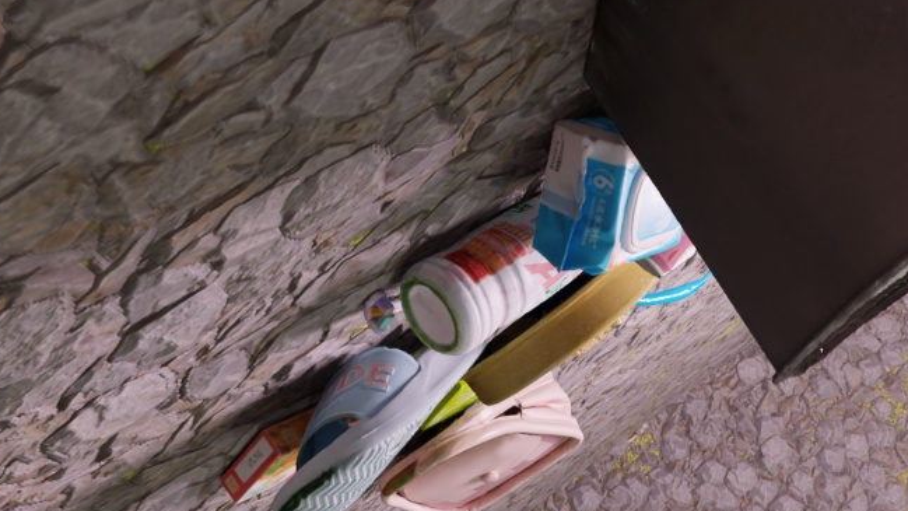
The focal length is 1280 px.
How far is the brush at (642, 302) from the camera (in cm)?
140.5
